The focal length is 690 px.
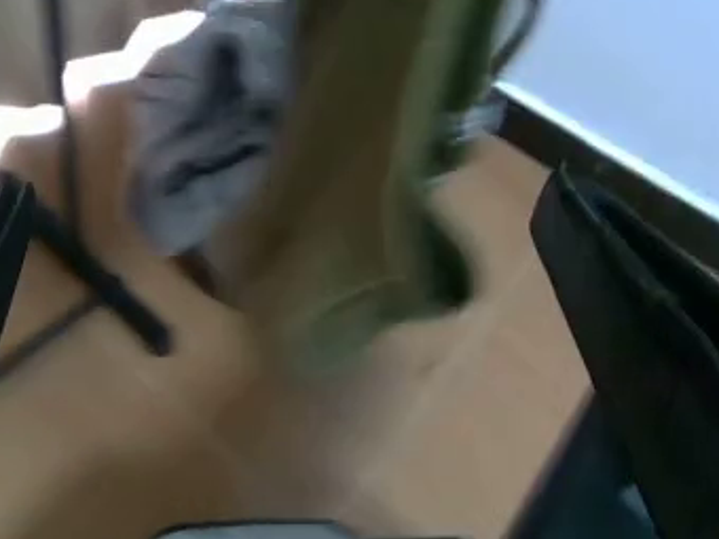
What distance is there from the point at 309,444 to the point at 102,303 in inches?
13.84

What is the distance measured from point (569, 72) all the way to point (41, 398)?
97.1 cm

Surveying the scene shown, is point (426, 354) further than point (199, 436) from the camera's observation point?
Yes

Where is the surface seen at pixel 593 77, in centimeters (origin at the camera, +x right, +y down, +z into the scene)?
(37.1, -31.5, 117.6)

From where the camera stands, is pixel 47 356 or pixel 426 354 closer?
pixel 47 356

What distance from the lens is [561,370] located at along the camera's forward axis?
1.134m

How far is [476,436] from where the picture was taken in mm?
1018

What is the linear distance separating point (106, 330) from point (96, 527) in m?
0.262

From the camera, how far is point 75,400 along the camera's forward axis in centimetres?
85.4

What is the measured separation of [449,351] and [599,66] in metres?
0.520

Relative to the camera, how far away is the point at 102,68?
1121 millimetres

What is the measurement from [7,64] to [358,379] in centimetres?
70.1

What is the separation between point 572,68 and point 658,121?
156 millimetres

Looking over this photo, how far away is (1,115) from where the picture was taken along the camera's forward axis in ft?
3.248

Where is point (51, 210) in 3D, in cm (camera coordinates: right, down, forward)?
(-47.0, -8.9, 97.7)

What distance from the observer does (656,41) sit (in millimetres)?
1094

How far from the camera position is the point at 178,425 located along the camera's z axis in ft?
2.906

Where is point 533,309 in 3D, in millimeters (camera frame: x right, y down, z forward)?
(272, 63, 1177)

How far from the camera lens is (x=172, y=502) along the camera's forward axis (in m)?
0.831

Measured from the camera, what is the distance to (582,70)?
3.872 feet
